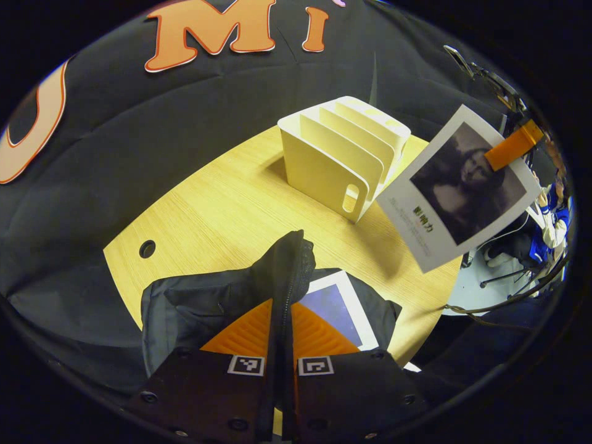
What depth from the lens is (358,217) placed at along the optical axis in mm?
427

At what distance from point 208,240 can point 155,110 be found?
1.270 feet

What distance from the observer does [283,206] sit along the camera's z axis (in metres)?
0.480

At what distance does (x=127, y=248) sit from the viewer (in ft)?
1.316

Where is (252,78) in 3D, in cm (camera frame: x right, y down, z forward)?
(-11.4, -49.2, 43.2)

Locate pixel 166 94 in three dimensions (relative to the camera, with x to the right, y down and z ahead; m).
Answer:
(-0.285, -0.339, 0.285)

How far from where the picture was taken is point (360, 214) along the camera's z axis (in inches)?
16.56

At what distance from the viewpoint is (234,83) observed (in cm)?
40.3

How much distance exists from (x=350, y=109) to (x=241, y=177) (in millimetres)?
402

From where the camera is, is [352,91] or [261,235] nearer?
[261,235]

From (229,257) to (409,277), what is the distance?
0.399 m

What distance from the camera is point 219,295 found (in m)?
0.290

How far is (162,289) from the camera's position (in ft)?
0.905

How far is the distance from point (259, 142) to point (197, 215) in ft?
1.265

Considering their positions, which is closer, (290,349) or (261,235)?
(290,349)

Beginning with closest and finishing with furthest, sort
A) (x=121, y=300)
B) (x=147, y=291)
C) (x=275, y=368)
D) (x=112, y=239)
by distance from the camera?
(x=275, y=368), (x=147, y=291), (x=121, y=300), (x=112, y=239)

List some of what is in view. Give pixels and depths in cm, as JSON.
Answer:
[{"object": "wooden tabletop", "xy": [227, 203], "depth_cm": 48.8}, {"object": "black schoolbag", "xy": [203, 302], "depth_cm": 27.3}]

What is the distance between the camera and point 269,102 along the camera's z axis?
0.574 meters
